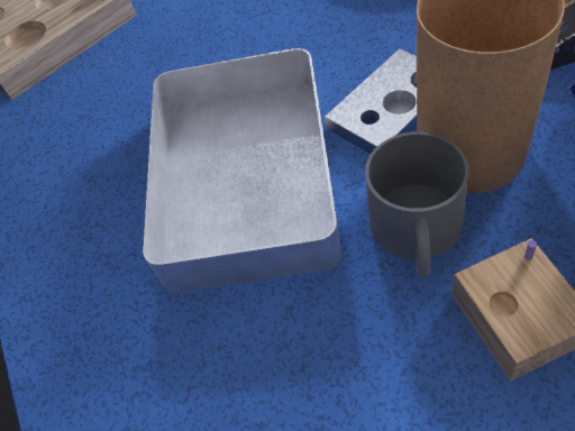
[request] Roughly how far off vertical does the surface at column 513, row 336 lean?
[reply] 90°.
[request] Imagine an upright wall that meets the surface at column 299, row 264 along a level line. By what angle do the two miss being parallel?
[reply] 0°.
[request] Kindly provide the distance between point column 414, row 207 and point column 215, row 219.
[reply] 19.2 cm.
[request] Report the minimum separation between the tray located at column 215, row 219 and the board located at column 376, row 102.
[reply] 0.4 cm.
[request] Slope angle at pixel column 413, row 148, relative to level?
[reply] 90°.
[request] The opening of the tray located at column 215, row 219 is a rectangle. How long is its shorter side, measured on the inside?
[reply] 16.5 cm.
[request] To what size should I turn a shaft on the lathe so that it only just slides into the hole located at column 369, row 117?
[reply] 2.0 cm.
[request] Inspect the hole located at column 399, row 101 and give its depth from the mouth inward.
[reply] 1.4 cm.
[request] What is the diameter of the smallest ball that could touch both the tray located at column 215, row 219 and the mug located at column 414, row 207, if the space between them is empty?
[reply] 3.0 cm.
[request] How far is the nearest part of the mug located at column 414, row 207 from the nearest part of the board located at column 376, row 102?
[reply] 3.6 cm.
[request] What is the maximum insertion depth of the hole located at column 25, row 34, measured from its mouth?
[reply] 1.4 cm.
